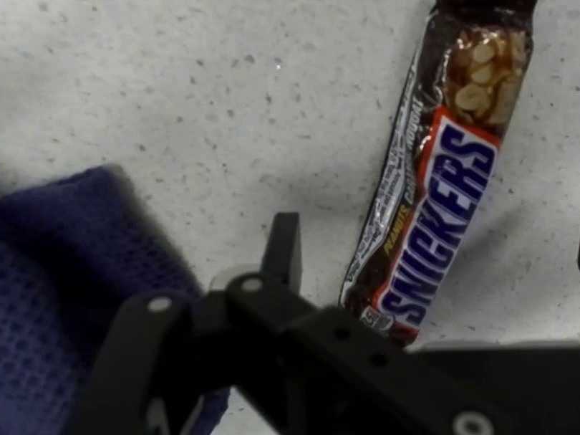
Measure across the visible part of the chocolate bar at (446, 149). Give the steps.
Physical span ≈ 3.1 cm
Edges: (393, 132), (493, 165)
Span in pixels = √((493 - 393)² + (165 - 132)²) = 105 px
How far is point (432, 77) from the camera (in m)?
0.143
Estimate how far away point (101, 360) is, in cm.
9.3
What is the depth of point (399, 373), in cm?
8.2
